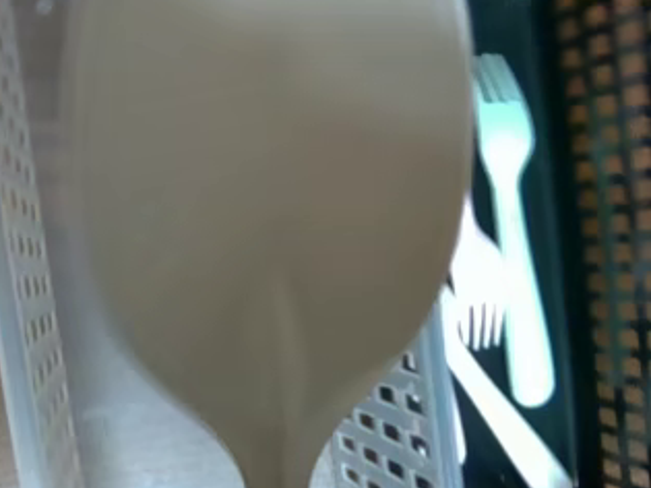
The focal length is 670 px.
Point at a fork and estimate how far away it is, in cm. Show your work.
Position in the image: (503, 108)
Opposite edges: (499, 57), (528, 405)
Span in the image = √((528 − 499)² + (405 − 57)²) = 349 px
Real span ≈ 15.6 cm
Depth = focal length × real span ÷ span in the image = 670 × 15.6 ÷ 349 = 29.9 cm
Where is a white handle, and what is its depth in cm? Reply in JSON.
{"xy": [540, 468], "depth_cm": 30.7}
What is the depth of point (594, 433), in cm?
30.8
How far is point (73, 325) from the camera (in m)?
0.263
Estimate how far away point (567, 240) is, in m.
0.304
